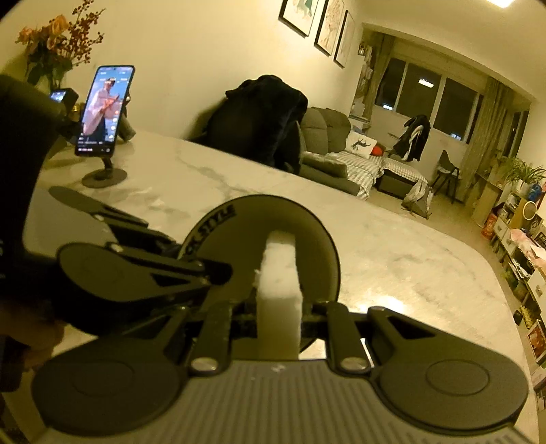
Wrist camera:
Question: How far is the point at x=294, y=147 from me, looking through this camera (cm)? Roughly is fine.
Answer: 117 centimetres or so.

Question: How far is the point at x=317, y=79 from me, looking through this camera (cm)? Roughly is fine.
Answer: The depth is 221 centimetres.

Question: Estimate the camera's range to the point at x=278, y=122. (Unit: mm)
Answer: Roughly 1086 millimetres.

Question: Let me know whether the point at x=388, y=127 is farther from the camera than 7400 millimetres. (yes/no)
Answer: no

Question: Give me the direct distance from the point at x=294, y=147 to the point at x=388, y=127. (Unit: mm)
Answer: Approximately 3503 millimetres.

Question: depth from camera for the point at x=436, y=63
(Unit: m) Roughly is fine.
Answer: The depth is 3.07 metres.

